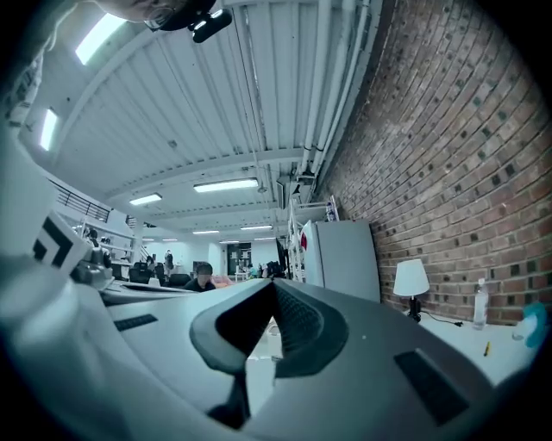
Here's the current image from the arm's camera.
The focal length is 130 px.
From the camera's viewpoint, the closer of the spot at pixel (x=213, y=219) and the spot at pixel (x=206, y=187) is the spot at pixel (x=206, y=187).
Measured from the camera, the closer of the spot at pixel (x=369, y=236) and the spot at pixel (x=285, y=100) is the spot at pixel (x=369, y=236).
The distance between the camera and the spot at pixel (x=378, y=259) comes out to 93.4 cm.
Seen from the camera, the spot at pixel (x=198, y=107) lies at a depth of 116.0 cm.
